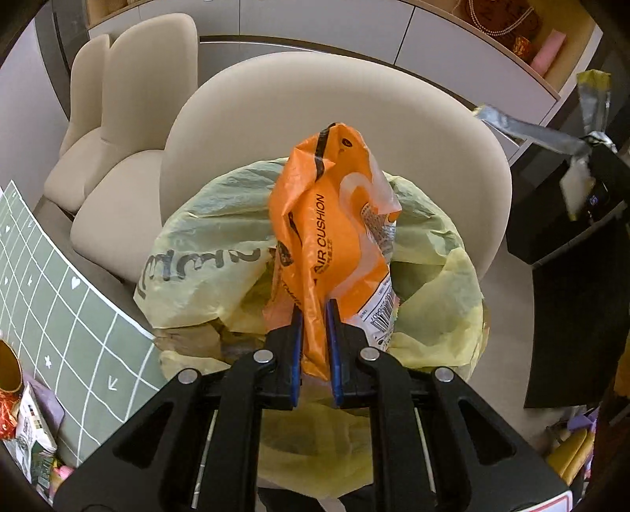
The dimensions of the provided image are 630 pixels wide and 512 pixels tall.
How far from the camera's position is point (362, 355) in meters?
0.07

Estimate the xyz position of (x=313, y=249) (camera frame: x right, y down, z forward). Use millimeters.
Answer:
(0, -1, 96)

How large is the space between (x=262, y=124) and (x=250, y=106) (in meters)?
0.02

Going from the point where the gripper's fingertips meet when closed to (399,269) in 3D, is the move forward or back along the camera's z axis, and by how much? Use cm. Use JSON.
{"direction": "forward", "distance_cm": 6.0}

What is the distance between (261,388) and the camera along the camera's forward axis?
0.07 meters

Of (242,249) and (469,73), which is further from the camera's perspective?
(469,73)

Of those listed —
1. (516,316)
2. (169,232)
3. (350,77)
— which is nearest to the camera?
(169,232)

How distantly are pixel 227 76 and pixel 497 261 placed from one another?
162.7 centimetres

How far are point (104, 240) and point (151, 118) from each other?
15.15 inches

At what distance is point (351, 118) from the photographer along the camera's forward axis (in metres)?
0.17

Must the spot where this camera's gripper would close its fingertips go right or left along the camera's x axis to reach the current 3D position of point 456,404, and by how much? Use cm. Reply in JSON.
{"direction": "right", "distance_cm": 4.1}

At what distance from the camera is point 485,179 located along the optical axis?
181 millimetres

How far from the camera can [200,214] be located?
0.471 feet

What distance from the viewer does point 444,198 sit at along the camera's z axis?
0.666ft

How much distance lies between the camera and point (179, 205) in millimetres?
195

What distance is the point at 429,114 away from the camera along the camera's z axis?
6.48 inches

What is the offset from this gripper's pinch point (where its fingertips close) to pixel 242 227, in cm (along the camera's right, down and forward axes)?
(-4.7, -5.1, 2.6)

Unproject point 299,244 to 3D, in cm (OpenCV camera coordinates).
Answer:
(-0.5, -0.3, 10.1)

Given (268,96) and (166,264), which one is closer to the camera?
(166,264)

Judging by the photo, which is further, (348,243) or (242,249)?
(242,249)

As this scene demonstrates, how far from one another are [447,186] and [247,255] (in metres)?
0.18

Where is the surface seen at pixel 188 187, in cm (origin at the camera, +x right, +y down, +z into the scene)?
(-10.9, -5.6, 18.6)

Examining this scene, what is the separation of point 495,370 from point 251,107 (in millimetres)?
1486

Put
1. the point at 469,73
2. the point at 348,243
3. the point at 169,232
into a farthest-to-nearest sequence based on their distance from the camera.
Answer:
the point at 469,73 → the point at 169,232 → the point at 348,243

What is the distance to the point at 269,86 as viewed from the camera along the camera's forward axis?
154 millimetres

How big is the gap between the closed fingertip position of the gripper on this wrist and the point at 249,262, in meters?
0.05

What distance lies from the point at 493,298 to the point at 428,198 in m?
1.33
